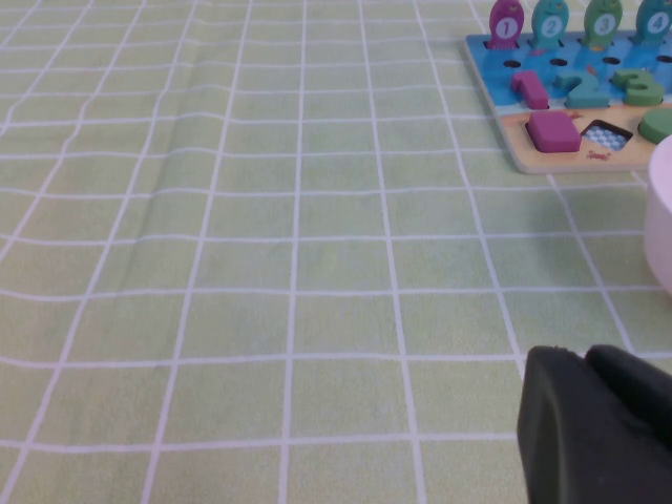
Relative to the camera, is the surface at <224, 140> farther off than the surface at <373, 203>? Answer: yes
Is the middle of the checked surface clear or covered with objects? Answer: Clear
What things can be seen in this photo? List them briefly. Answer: Checked surface, puzzle board, white rounded object, dark gripper
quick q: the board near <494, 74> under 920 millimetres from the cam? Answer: yes
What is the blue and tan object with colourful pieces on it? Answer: A children's number puzzle board
